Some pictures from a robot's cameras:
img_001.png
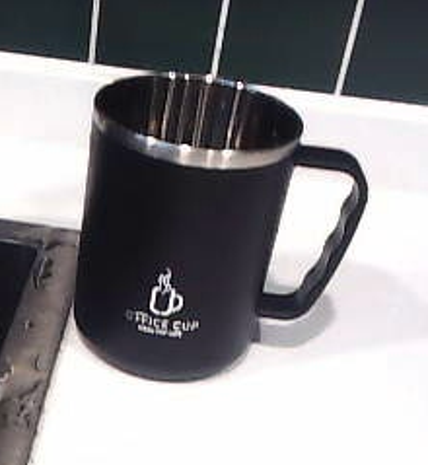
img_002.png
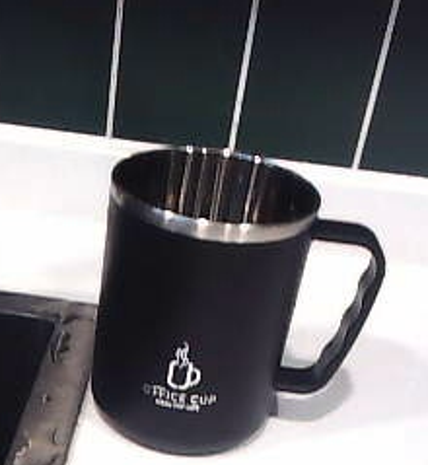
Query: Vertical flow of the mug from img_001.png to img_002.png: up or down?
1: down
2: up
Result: 1: down
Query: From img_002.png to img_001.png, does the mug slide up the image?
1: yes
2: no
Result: 1: yes
